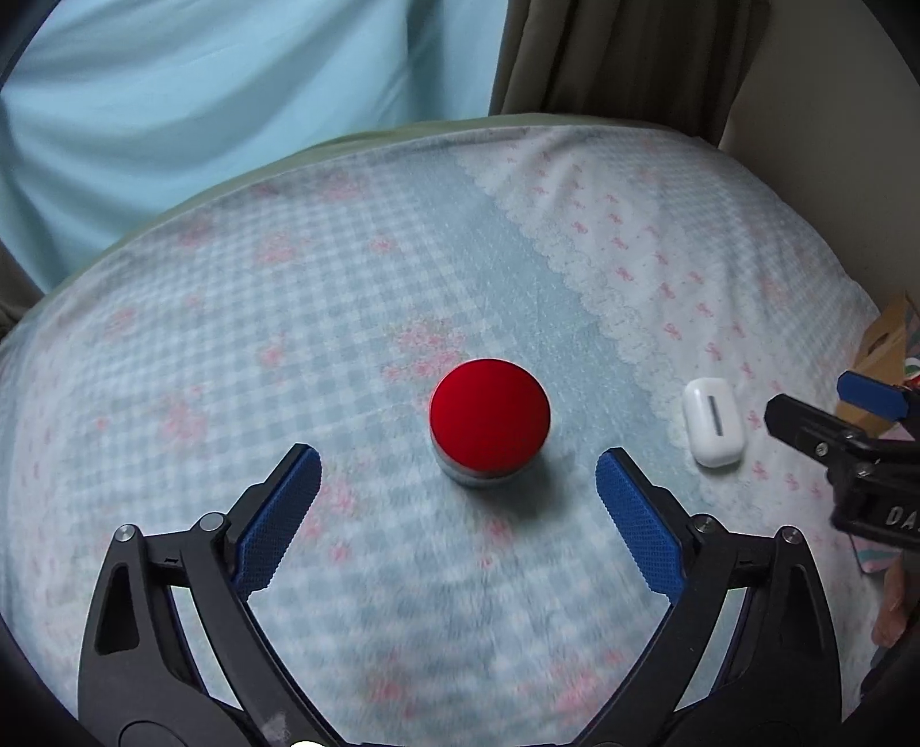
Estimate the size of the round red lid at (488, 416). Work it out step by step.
Physical span ≈ 5.2 cm
Opposite edges: (429, 416), (549, 416)
Span in pixels = 549 - 429 = 120 px
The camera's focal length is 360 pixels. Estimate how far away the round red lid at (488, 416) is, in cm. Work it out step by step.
Distance = focal length × physical span / span in pixels = 360 × 5.2 / 120 = 15.6 cm
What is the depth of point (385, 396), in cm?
19.0
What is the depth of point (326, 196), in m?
0.294
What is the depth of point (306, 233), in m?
0.265
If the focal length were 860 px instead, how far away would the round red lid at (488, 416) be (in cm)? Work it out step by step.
Distance = focal length × physical span / span in pixels = 860 × 5.2 / 120 = 37.3 cm
